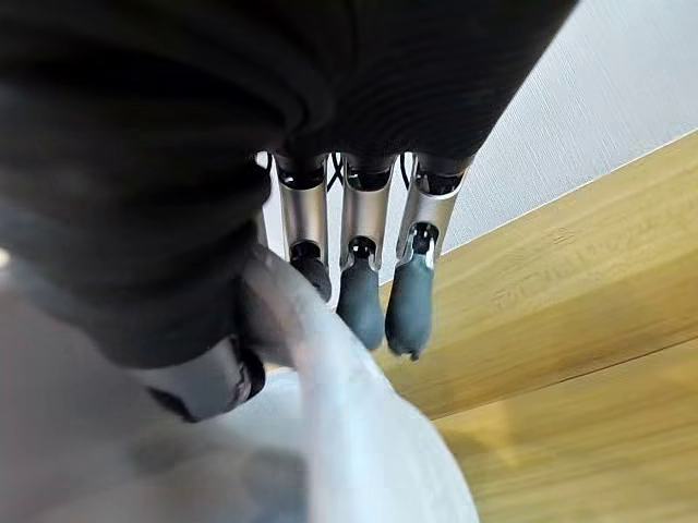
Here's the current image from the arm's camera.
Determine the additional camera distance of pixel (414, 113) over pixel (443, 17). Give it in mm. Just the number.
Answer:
20
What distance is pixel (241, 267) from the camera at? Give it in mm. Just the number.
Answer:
70
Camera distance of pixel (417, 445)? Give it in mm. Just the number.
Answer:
89
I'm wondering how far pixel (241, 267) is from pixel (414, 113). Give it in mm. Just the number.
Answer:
48
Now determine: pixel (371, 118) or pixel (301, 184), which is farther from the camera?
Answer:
pixel (301, 184)
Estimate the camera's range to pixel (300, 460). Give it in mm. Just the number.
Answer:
118
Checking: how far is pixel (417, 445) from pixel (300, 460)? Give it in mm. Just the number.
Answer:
49
